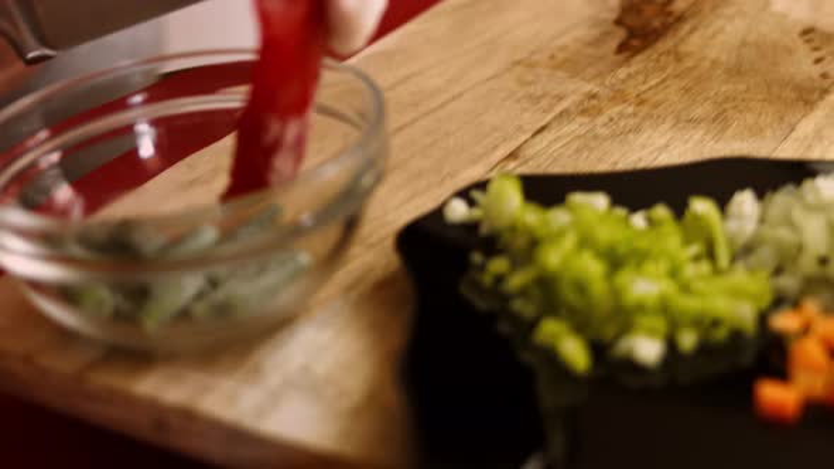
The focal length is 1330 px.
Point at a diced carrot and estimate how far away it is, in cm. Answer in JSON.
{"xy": [778, 401], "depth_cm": 44.5}
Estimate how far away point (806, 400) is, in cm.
45.5
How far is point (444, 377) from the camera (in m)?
0.454
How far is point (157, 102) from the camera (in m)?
0.595
